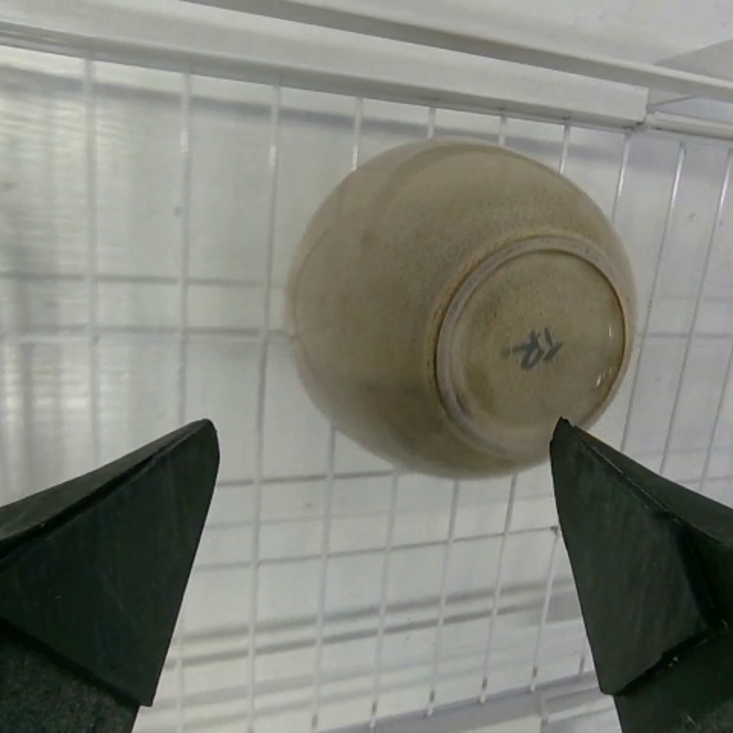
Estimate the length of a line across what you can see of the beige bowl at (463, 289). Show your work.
True size ≈ 9.7 cm
Edge pixels: (400, 464), (523, 156)
Apparent size = √((523 − 400)² + (464 − 156)²) = 332 px
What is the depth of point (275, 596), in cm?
27.8
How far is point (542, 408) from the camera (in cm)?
16.7
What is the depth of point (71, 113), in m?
0.204
